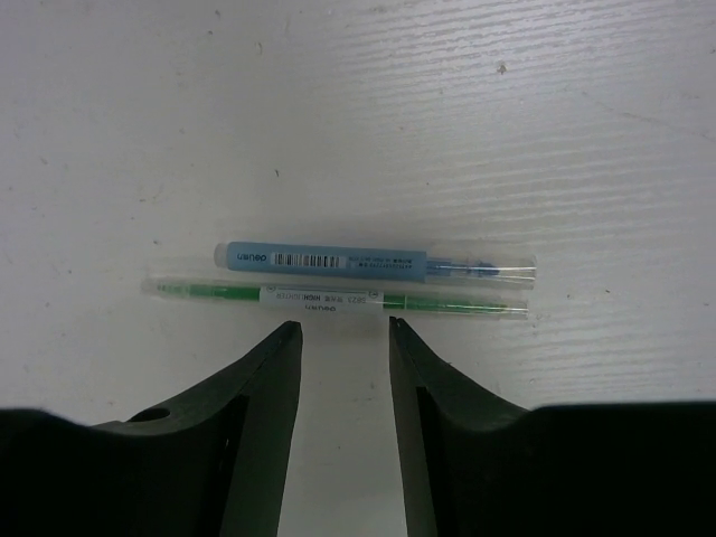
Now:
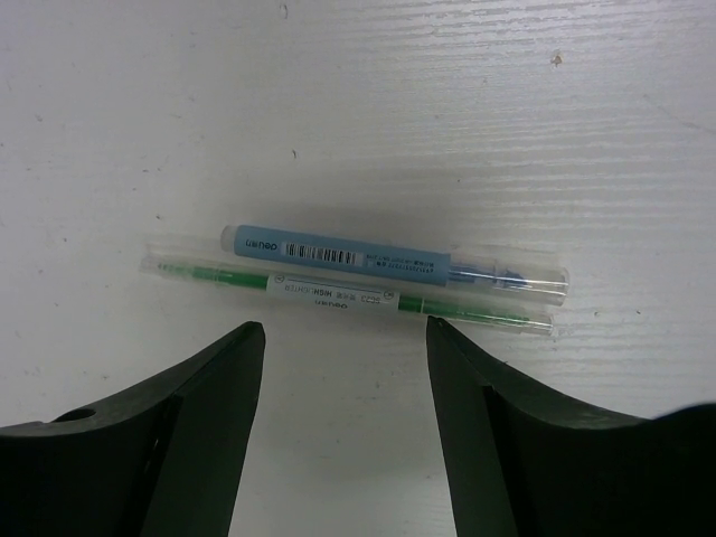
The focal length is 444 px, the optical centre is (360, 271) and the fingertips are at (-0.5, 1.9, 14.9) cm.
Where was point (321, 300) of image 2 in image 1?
[311, 305]
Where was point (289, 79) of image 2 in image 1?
[267, 107]
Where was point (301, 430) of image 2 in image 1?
[304, 438]
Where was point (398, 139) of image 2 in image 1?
[369, 151]
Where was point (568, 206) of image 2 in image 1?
[529, 198]
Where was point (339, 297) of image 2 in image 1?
[327, 300]
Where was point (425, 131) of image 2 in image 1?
[392, 142]
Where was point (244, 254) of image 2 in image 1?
[236, 268]
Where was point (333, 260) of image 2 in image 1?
[319, 265]
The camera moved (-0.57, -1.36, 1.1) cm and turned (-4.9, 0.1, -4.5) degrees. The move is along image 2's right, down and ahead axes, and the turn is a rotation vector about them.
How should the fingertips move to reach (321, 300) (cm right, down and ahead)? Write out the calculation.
In image 1: (311, 305)
Lens distortion: small
Corrected for the turn = (311, 305) rotated by (4.9, -0.1, 4.5) degrees = (309, 263)
Disparity in y = 263 − 300 = -37 px
Pixels from centre = 263 − 271 = -8 px
Depth = (focal length × move down − pixels from centre × move ahead) ÷ disparity = (444 × (-1.36) − (-8) × 1.1) ÷ (-37) = (-603.84 − (-8.8)) ÷ (-37) = -595.04 ÷ (-37) = 16.1 cm
Right of the camera = (x − centre x) × depth ÷ focal length = (321 − 360) × 16.1 ÷ 444 = -1.4 cm
Down from the camera = (y − centre y) × depth ÷ focal length = (300 − 271) × 16.1 ÷ 444 = 1.1 cm
Offset = (right, down, depth) − fingertips = (-1.4, 1.1, 16.1) − (-0.5, 1.9, 14.9) = (-0.9, -0.8, 1.2) cm
Between the fingers? maybe
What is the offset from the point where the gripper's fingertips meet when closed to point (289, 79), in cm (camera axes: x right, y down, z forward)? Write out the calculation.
In image 1: (267, 107)
Lens distortion: small
Corrected for the turn = (267, 107) rotated by (4.9, -0.1, 4.5) degrees = (278, 55)
Disparity in y = 55 − 79 = -24 px
Pixels from centre = 55 − 271 = -216 px
Depth = (focal length × move down − pixels from centre × move ahead) ÷ disparity = (444 × (-1.36) − (-216) × 1.1) ÷ (-24) = (-603.84 − (-237.6)) ÷ (-24) = -366.24 ÷ (-24) = 15.3 cm
Right of the camera = (x − centre x) × depth ÷ focal length = (289 − 360) × 15.3 ÷ 444 = -2.4 cm
Down from the camera = (y − centre y) × depth ÷ focal length = (79 − 271) × 15.3 ÷ 444 = -6.6 cm
Offset = (right, down, depth) − fingertips = (-2.4, -6.6, 15.3) − (-0.5, 1.9, 14.9) = (-1.9, -8.5, 0.4) cm
Between the fingers? no
